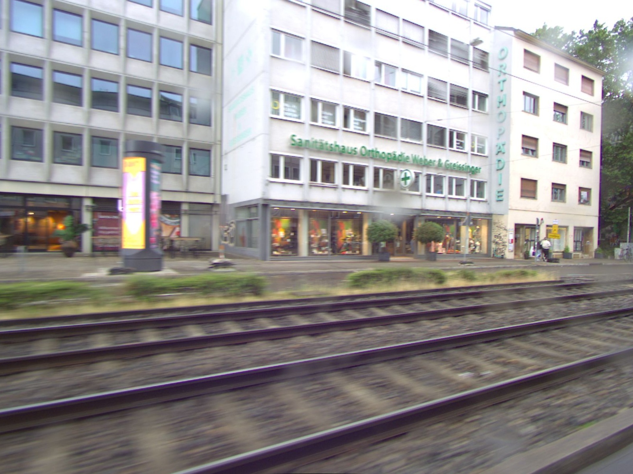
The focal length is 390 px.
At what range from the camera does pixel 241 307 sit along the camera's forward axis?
25.9 ft

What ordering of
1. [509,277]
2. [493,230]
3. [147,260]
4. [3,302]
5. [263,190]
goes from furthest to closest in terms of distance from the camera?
[493,230] → [263,190] → [147,260] → [509,277] → [3,302]

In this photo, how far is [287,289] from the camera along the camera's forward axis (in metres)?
9.34

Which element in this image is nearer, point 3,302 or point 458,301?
point 3,302

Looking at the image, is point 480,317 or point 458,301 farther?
point 458,301

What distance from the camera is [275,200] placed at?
2105cm

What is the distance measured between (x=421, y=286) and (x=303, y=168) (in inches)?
518

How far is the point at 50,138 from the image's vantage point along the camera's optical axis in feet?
72.5

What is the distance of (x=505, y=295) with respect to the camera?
10.6m

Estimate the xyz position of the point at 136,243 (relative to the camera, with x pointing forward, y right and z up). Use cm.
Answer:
(1460, -675, -24)

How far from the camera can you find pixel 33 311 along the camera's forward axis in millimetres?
6495

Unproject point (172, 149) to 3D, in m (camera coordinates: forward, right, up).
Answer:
(56.91, -21.05, 12.23)

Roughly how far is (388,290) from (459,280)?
300cm

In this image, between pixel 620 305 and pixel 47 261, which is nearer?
pixel 620 305

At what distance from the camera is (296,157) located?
25978mm

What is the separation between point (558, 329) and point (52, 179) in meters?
24.9

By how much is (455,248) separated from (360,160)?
1043cm

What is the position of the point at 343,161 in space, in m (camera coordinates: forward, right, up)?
(23.68, 1.62, 4.42)

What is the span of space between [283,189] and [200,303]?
14508 millimetres

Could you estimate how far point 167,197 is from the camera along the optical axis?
2529cm

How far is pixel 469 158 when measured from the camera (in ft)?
97.0

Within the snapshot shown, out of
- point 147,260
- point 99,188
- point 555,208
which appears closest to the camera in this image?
point 147,260

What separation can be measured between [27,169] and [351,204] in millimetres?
18250
